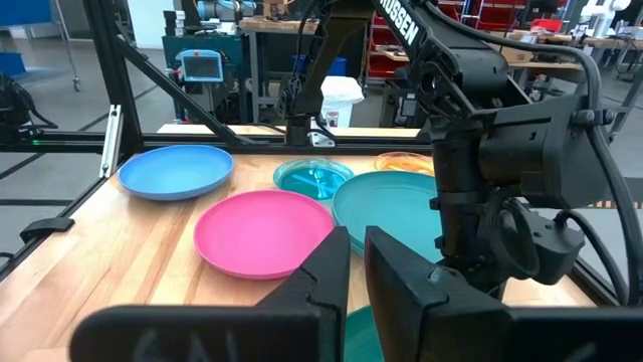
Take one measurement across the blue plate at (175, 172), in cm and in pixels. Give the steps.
Physical span ~ 18.8 cm
Edges: (119, 179), (232, 166)
Span in the image = sqrt((232 - 119)**2 + (179 - 166)**2) = 114 px
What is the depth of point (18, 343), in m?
0.319
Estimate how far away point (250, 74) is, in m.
2.736
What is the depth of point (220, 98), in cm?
281.1
